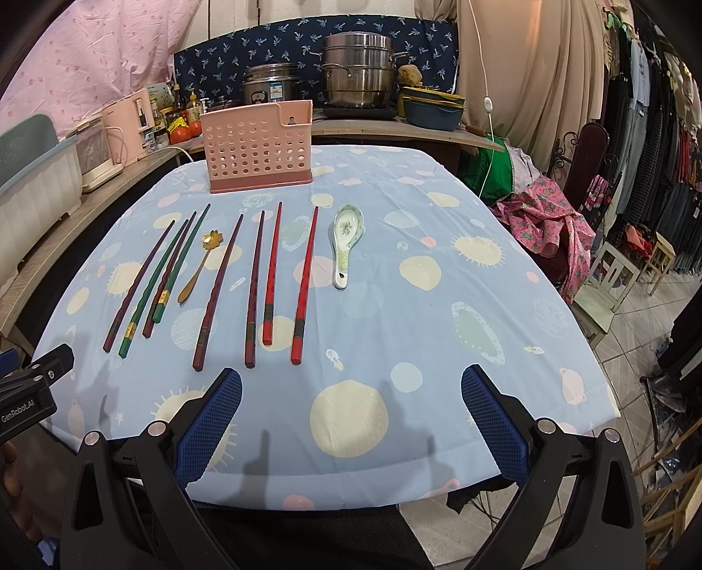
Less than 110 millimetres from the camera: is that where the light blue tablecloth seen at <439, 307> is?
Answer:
No
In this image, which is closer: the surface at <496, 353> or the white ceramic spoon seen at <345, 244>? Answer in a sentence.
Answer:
The nearer to the camera, of the surface at <496, 353> and the white ceramic spoon seen at <345, 244>, is the surface at <496, 353>.
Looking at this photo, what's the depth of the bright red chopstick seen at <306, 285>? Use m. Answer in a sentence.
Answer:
The depth of the bright red chopstick seen at <306, 285> is 0.256 metres.
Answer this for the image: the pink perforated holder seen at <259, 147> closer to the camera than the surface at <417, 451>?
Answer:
No
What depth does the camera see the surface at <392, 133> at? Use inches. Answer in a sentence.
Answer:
The z-distance from the camera to the surface at <392, 133> is 28.9 inches.
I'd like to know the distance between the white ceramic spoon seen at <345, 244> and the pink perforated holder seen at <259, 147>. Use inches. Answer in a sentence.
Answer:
The distance of the white ceramic spoon seen at <345, 244> from the pink perforated holder seen at <259, 147> is about 9.5 inches.
